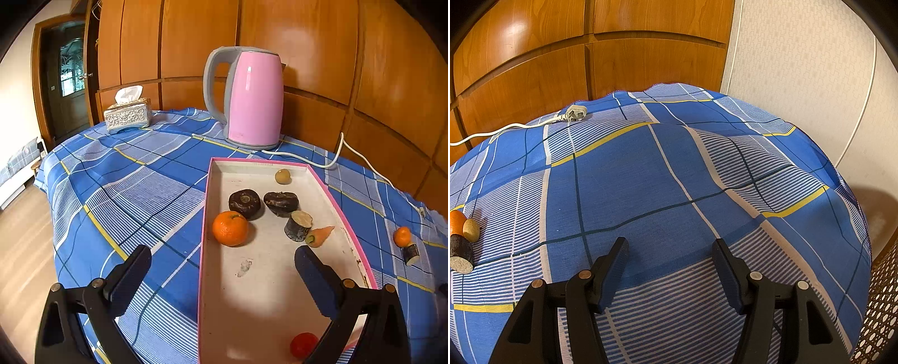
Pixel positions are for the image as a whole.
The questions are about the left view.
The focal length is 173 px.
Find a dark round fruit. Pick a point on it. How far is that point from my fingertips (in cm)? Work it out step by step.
Where the fingertips would meet: pixel (222, 239), depth ≈ 13.1 cm
Dark round fruit: pixel (245, 202), depth ≈ 21.9 cm
Ahead = object depth − fingertip depth = 21.9 − 13.1 = 8.8 cm
Right of the fingertips ≈ 2.9 cm
Down from the fingertips ≈ -2.5 cm
Total distance = √(ahead² + right² + down²) = √(8.8² + 2.9² + (-2.5)²) = 9.6 cm
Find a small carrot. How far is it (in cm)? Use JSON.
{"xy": [319, 237], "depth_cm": 18.2}
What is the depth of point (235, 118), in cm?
36.3
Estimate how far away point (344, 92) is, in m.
0.34
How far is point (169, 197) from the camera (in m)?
0.26
